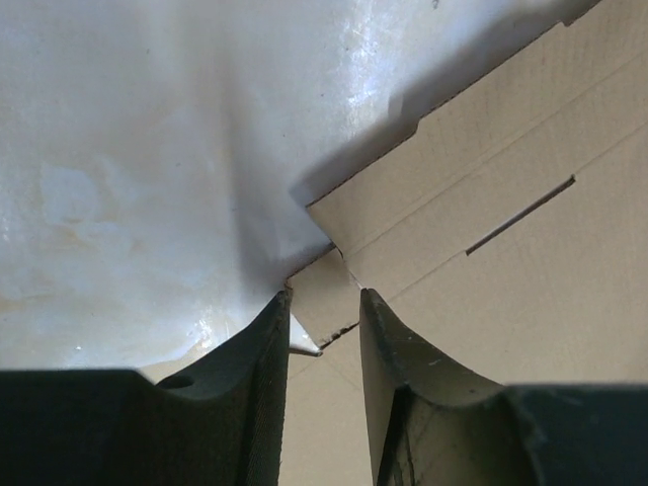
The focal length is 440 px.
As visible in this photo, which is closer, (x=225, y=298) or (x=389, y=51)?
(x=389, y=51)

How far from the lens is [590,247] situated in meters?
0.192

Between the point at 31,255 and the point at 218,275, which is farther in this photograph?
the point at 218,275

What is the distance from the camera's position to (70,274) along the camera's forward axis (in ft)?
0.412

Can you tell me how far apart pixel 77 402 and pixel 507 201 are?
0.514ft

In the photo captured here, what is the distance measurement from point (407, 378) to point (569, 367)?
0.712 feet

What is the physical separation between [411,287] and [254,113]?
9.0 cm

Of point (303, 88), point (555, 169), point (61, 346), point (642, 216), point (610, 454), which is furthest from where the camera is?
point (642, 216)

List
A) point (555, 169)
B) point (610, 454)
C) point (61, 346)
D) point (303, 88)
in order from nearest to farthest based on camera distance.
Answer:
point (610, 454) < point (303, 88) < point (61, 346) < point (555, 169)

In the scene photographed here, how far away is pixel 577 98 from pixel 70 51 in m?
0.149

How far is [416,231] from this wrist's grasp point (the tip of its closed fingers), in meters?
0.040

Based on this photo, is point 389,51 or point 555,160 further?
point 555,160

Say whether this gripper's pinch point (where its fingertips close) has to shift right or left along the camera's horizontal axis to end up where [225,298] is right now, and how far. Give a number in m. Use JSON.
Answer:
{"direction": "left", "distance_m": 0.035}

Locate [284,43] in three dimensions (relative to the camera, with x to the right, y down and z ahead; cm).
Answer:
(-1.0, -5.0, 10.9)

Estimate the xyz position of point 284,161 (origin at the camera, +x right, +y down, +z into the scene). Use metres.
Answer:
(-0.012, -0.024, 0.127)

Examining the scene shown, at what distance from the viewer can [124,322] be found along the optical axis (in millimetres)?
140

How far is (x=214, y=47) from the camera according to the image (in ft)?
0.343

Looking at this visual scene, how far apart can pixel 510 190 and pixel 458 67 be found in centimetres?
5.3

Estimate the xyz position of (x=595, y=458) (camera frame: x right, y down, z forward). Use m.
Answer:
(0.019, 0.015, 0.030)

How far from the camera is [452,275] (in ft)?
0.568

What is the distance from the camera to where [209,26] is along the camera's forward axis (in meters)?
0.102

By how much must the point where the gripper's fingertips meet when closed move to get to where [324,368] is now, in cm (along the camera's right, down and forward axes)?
(-0.1, 3.2, 3.2)

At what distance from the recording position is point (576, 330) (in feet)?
0.748

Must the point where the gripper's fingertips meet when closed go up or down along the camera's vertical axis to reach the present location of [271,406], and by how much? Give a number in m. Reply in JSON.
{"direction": "down", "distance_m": 0.017}

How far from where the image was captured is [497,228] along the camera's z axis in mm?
167

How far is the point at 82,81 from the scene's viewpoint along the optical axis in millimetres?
100

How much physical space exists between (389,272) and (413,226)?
2.0 centimetres
